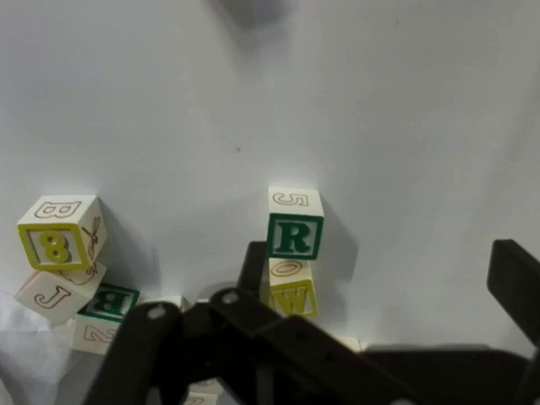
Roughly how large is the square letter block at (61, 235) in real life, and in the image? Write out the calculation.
Physical size: about 4.0 cm
Edges: (61, 195), (61, 269)
Size in pixels = 269 - 195 = 74 px
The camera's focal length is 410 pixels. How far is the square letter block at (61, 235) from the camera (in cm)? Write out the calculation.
Depth = focal length * physical size / size in pixels = 410 * 4.0 / 74 = 22.2 cm
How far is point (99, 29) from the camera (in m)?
0.194
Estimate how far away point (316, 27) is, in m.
0.200
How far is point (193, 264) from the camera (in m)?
0.263
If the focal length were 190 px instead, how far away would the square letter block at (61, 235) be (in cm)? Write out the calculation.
Depth = focal length * physical size / size in pixels = 190 * 4.0 / 74 = 10.3 cm
